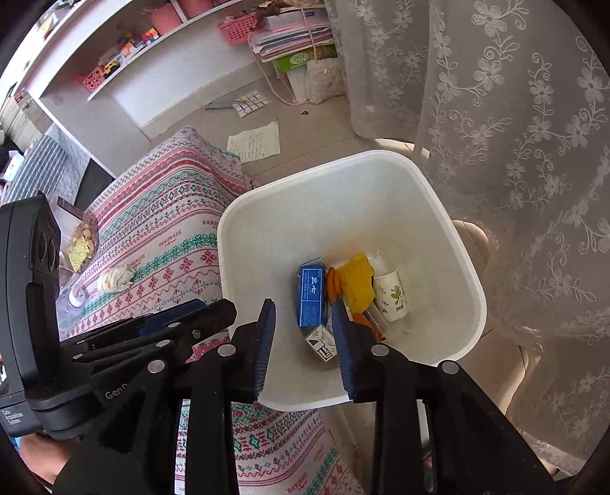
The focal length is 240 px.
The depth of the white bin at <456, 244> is 17.6 cm.
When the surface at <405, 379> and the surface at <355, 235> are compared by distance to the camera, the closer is the surface at <405, 379>.
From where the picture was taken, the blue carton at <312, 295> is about 35.6 cm away.
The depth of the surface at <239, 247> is 25.6 cm.
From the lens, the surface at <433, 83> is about 21.2 cm away.
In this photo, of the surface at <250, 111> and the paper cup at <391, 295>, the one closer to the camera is the paper cup at <391, 295>.
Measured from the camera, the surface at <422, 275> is 26.6 cm away.
